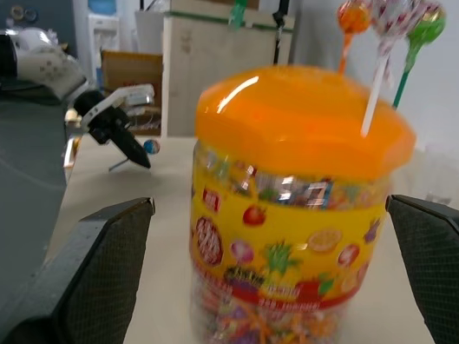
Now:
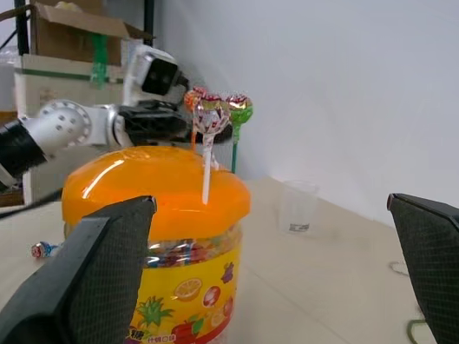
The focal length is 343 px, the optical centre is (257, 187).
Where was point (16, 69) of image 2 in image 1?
[165, 13]
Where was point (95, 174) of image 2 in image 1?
[233, 88]
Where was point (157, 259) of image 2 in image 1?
[294, 197]
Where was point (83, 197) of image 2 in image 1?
[218, 112]
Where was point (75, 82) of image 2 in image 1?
[214, 24]
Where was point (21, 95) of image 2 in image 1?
[167, 38]
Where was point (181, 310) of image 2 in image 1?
[311, 264]
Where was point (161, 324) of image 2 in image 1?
[286, 274]
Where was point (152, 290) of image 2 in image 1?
[281, 233]
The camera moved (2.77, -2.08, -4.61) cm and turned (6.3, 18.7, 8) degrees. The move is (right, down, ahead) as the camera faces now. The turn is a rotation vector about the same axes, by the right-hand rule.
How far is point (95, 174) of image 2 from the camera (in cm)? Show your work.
Same point in image 1: (233, 88)
Lens distortion: small
Corrected for the turn = (233, 88) rotated by (-6.3, -18.7, -8) degrees = (104, 134)
Parallax in y = 134 - 174 = -40 px
Pixels from centre = 134 - 187 = -53 px
Depth = (focal length * move down - pixels from centre * move ahead) / parallax = (343 * (-2.08) - (-53) * (-4.61)) / (-40) = (-713.44 - 244.33) / (-40) = -957.77 / (-40) = 23.9 cm
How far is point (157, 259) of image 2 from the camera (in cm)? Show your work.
Same point in image 1: (294, 197)
Lens distortion: small
Corrected for the turn = (294, 197) rotated by (-6.3, -18.7, -8) degrees = (185, 238)
Parallax in x = 185 - 157 = 28 px
Pixels from centre = 185 - 257 = -72 px
Depth = (focal length * move right - pixels from centre * move ahead) / parallax = (343 * 2.77 - (-72) * (-4.61)) / 28 = (950.11 - 331.92) / 28 = 618.19 / 28 = 22.1 cm
